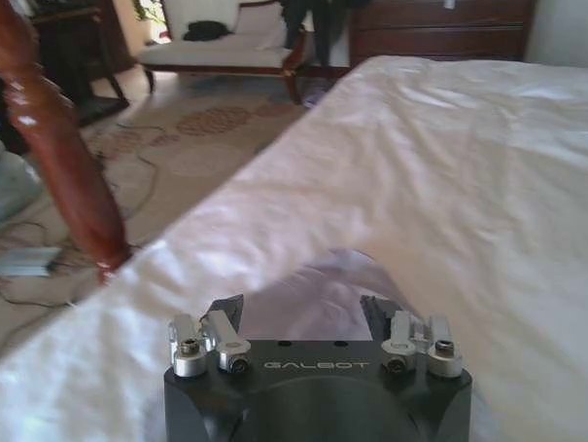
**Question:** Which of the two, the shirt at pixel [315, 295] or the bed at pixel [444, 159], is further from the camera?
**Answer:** the bed

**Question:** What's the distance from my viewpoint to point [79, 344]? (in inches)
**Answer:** 17.7 in

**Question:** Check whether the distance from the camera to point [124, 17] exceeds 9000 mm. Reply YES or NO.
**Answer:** NO

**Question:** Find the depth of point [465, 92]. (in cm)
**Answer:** 105.2 cm

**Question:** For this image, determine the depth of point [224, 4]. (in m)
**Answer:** 3.566 m

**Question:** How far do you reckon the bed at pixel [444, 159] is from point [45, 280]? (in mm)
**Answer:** 1553 mm

